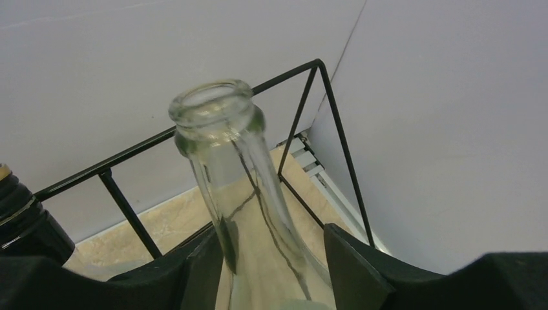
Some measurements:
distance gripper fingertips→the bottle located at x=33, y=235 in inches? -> approximately 4.0 inches
